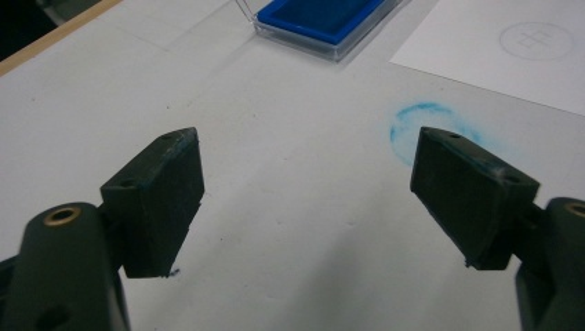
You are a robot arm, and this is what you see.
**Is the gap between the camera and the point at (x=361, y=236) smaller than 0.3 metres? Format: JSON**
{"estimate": true}

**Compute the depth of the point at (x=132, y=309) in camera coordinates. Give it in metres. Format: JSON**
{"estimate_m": 0.142}

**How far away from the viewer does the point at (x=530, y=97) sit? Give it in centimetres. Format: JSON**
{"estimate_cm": 16.7}

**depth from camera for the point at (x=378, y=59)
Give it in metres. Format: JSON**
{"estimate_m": 0.210}

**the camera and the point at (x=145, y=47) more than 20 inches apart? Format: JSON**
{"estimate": false}

